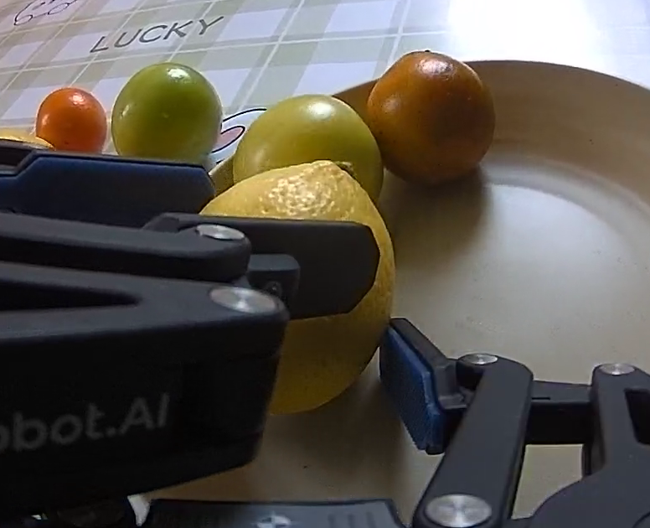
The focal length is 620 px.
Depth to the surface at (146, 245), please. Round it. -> 8 centimeters
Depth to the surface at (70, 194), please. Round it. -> 13 centimeters
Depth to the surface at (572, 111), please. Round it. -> 20 centimeters
